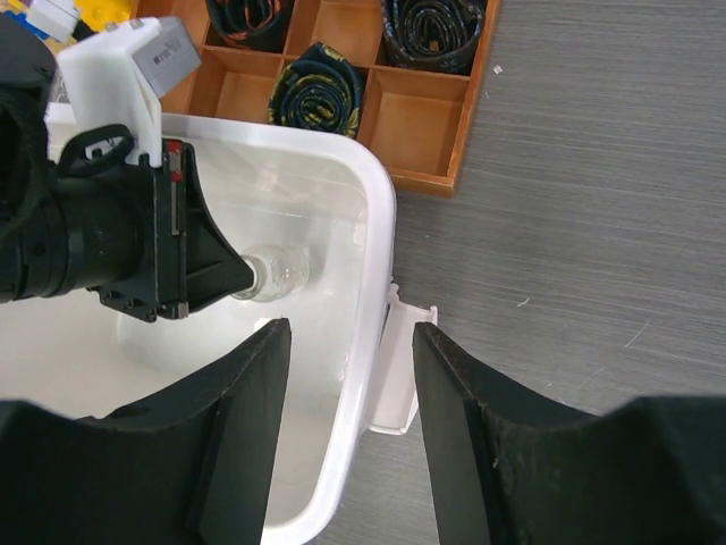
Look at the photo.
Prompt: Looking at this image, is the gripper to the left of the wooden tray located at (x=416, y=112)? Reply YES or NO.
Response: YES

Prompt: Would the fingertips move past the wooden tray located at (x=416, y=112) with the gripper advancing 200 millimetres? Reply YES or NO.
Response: NO

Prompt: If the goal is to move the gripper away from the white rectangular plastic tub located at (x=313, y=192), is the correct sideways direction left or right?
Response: Right

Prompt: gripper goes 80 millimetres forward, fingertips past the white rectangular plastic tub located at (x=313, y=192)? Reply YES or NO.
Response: NO

